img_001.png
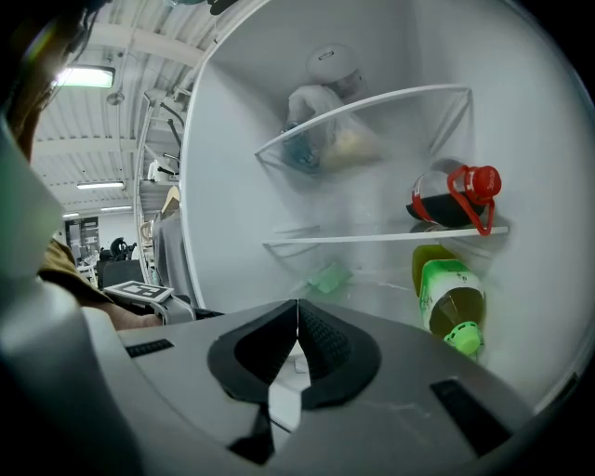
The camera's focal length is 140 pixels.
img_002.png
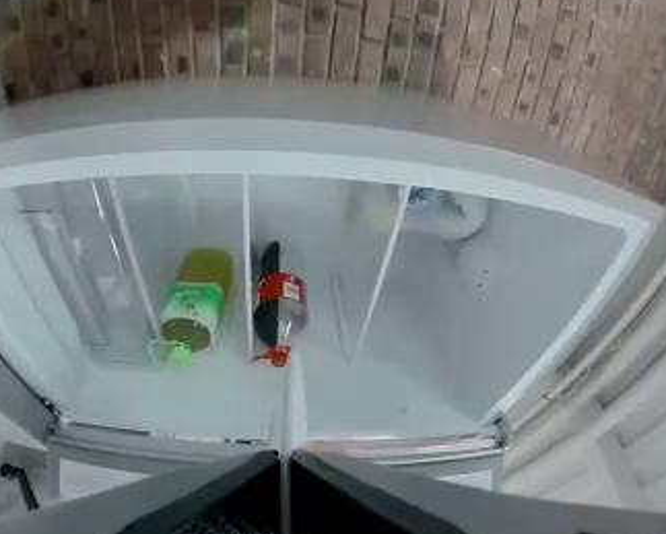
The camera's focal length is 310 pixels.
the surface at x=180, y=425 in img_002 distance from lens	427 mm
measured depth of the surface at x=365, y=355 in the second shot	607 mm
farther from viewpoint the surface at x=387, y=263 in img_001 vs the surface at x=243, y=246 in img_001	The surface at x=387, y=263 in img_001
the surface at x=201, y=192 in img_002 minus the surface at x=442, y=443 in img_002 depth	173 mm
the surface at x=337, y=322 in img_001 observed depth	71 mm
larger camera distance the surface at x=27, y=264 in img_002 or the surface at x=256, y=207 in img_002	The surface at x=256, y=207 in img_002
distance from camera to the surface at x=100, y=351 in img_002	454 mm
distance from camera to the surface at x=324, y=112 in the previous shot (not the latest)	282 mm
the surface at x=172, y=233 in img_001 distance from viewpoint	457 mm
